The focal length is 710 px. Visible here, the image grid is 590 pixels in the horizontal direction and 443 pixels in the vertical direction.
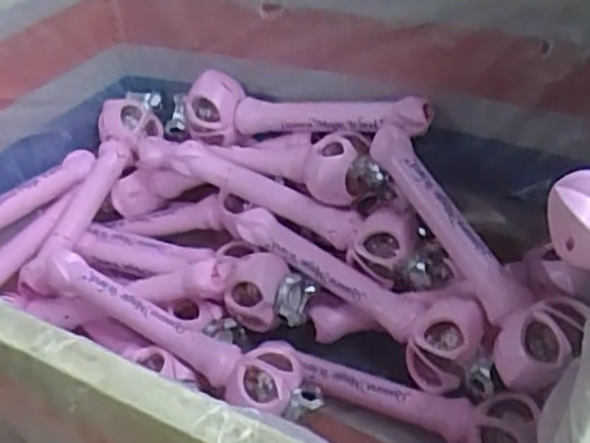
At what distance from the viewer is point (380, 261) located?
0.852 meters

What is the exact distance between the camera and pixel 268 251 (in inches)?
34.25

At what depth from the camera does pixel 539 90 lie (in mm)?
819

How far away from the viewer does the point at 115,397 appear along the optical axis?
365 millimetres

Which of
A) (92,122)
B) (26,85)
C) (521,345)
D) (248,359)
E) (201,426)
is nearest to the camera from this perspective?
(201,426)

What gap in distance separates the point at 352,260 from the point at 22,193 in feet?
1.436

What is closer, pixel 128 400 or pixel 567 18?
pixel 128 400

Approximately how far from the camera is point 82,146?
1.043m

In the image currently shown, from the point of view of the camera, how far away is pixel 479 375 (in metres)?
0.752

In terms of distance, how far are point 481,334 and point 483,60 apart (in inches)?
11.70

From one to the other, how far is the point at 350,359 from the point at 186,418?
534mm

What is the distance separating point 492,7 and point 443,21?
0.238 feet

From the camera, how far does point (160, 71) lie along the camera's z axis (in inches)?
40.66

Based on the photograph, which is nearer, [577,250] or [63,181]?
[577,250]

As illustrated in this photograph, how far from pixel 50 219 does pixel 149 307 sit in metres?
0.253

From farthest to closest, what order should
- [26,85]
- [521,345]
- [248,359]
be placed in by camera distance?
[26,85] > [248,359] > [521,345]

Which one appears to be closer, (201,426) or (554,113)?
(201,426)

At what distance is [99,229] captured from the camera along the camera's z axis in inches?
38.63

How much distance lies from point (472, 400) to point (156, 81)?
64.5cm

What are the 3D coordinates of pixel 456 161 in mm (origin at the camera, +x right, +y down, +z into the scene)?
(200, -74, 893)

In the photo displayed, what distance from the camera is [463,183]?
2.996 ft

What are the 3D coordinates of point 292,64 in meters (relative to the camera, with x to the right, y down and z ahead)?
(-0.003, -0.202, 0.920)

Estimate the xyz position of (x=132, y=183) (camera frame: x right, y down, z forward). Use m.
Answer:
(-0.233, -0.054, 1.014)
